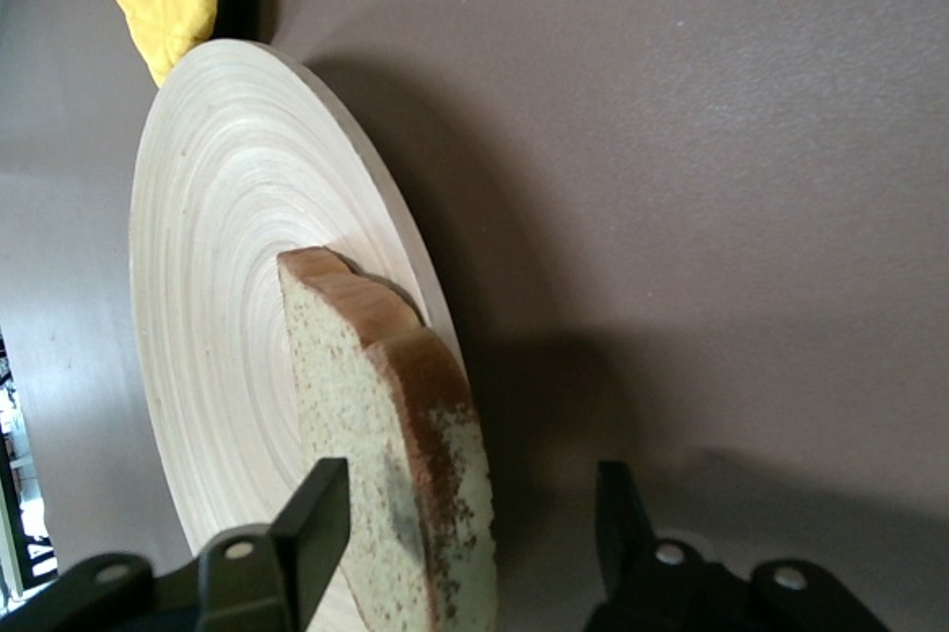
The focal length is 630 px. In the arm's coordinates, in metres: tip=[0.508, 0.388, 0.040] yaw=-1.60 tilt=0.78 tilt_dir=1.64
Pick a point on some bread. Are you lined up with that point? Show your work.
Bread: pixel (391, 438)
Spot straight below the gripper: (475, 489)
Error right in the picture ≈ -0.009 m
Error up in the picture ≈ 0.018 m
Picture right, in the arm's axes = (cos(yaw), sin(yaw)) = (cos(-1.60), sin(-1.60)) = (-0.029, -1.000)
Picture up, in the arm's axes = (-sin(yaw), cos(yaw)) = (1.000, -0.029)
Move = error right × picture right + error up × picture up = -0.009 × (-0.029, -1.000) + 0.018 × (1.000, -0.029) = (0.018, 0.008) m
Target = tip + move = (0.508, 0.388) + (0.018, 0.008) = (0.526, 0.396) m
Length of the move = √(0.018² + 0.008²) = 0.01970 m
Lined up (within 0.02 m)? 0.01970 < 0.02, so yes
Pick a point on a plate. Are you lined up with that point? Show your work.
Plate: pixel (222, 272)
Spot straight below the gripper: (475, 489)
Error right in the picture ≈ -0.224 m
Error up in the picture ≈ 0.023 m
Picture right, in the arm's axes = (cos(yaw), sin(yaw)) = (cos(-1.60), sin(-1.60)) = (-0.029, -1.000)
Picture up, in the arm's axes = (-sin(yaw), cos(yaw)) = (1.000, -0.029)
Move = error right × picture right + error up × picture up = -0.224 × (-0.029, -1.000) + 0.023 × (1.000, -0.029) = (0.029, 0.223) m
Target = tip + move = (0.508, 0.388) + (0.029, 0.223) = (0.537, 0.611) m
Length of the move = √(0.029² + 0.223²) = 0.225 m
Lined up (within 0.02 m)? 0.225 ≥ 0.02, so no
